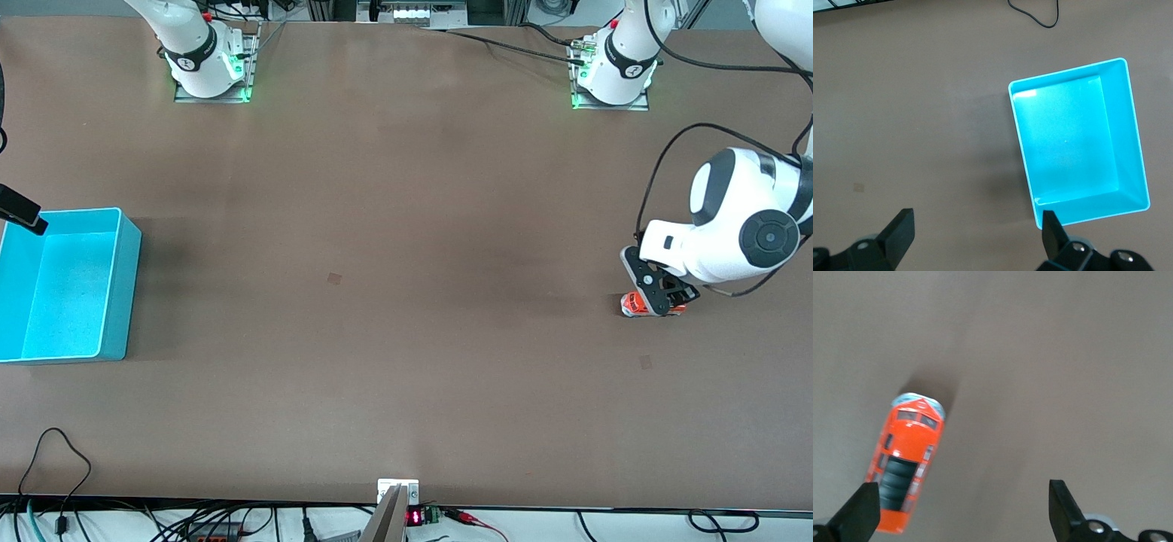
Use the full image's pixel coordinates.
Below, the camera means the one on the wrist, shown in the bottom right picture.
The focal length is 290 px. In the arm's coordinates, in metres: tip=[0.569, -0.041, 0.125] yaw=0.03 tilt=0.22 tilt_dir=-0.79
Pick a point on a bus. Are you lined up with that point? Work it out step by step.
Bus: at (908, 463)
Spot straight below the gripper: (953, 408)
Error right in the image ~ -0.042 m
Error up in the image ~ -0.027 m
Image right, in the arm's axes = (cos(yaw), sin(yaw)) = (cos(0.03), sin(0.03)) = (1.000, 0.030)
Image up, in the arm's axes = (-sin(yaw), cos(yaw)) = (-0.030, 1.000)
Move = error right * image right + error up * image up = -0.042 * (1.000, 0.030) + (-0.027) * (-0.030, 1.000) = (-0.041, -0.028) m
Target = tip + move = (0.569, -0.041) + (-0.041, -0.028) = (0.528, -0.069) m
Distance to move = sqrt((-0.041)**2 + (-0.028)**2) = 0.050 m
Lined up (within 0.02 m)? 0.050 >= 0.02, so no
